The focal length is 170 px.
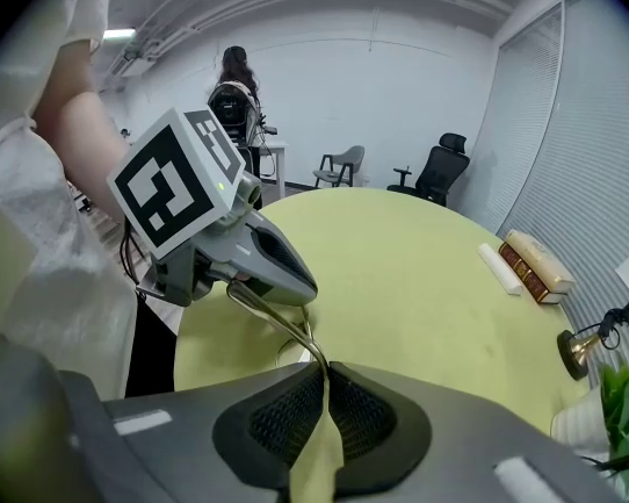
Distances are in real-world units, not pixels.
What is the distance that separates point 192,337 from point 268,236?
0.158m

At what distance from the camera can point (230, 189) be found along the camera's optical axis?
0.312 feet

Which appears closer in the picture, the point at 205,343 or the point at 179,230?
the point at 179,230

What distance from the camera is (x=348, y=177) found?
195.8cm

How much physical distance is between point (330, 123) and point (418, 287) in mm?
2582

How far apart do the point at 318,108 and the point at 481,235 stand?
8.249ft

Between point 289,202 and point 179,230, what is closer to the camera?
point 179,230

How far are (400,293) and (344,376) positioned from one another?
0.703 ft

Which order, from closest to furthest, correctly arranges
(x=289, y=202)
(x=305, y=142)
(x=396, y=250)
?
(x=396, y=250), (x=289, y=202), (x=305, y=142)

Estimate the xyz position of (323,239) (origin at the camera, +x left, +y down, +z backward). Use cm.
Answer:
(-1.8, -2.4, -35.8)

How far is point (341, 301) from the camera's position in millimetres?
237

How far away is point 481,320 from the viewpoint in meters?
0.211

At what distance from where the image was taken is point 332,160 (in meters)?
2.148

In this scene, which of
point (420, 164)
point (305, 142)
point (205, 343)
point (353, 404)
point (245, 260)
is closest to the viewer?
point (353, 404)

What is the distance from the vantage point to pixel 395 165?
2.055m

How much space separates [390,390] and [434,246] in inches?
16.63

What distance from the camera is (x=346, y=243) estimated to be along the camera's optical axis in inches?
13.90

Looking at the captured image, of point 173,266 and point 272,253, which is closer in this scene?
point 173,266

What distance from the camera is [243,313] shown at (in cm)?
21.3

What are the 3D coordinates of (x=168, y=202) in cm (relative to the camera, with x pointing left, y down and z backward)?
(7.4, -2.6, -7.5)

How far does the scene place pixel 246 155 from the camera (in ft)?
3.912

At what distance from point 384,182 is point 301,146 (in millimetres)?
1324

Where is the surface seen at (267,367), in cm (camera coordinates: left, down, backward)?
(5.2, 12.2, -16.0)
